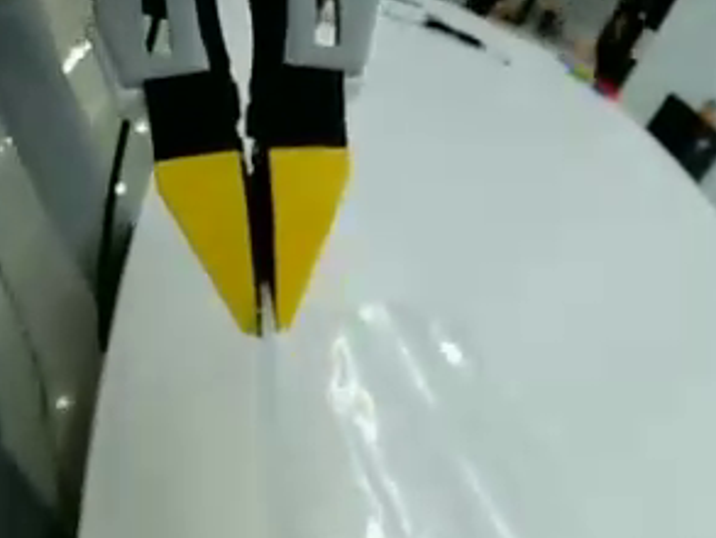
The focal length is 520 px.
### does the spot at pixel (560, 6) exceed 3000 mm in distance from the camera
yes

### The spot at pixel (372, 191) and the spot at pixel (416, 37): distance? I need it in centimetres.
around 63.6 cm

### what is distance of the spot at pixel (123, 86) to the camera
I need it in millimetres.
around 116 mm

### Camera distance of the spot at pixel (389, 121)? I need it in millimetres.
around 526 mm

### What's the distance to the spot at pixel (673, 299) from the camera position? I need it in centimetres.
around 51.7 cm

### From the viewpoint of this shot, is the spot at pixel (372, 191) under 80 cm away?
yes

